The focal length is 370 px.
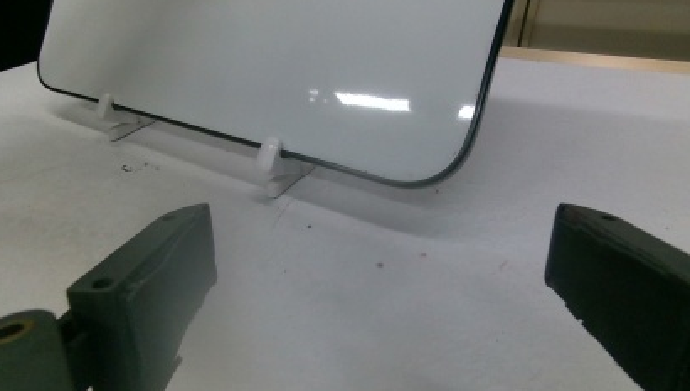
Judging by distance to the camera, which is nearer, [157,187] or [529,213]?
[529,213]

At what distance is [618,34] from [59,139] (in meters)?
1.431

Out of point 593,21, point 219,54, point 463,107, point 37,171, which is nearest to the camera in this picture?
point 463,107

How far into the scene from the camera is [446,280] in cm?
16.5

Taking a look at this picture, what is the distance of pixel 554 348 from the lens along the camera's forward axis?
0.137m

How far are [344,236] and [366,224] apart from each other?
0.014 metres

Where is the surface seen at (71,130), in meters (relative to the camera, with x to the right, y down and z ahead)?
(-0.235, -0.056, 0.312)

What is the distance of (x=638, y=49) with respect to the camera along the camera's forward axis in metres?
1.118

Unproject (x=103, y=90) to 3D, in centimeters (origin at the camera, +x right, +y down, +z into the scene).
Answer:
(-18.9, -8.2, 28.3)

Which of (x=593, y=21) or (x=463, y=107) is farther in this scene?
(x=593, y=21)

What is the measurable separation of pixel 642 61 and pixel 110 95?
49.0 centimetres

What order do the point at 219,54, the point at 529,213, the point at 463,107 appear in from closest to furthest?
the point at 463,107, the point at 529,213, the point at 219,54

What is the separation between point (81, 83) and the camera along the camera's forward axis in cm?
29.8

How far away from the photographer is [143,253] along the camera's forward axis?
0.219 ft

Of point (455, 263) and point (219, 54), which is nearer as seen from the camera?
point (455, 263)

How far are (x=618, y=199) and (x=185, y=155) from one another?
0.901ft

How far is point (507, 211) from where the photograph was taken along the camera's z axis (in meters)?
0.196

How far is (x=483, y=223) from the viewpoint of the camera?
0.191 m

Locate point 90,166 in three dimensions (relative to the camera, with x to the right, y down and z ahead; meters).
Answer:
(-0.185, -0.021, 0.263)

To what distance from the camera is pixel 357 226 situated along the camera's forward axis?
0.195 m

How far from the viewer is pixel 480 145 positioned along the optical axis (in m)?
0.247

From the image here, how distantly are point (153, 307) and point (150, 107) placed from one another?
0.233 metres

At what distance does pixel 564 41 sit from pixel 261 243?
136.7 centimetres
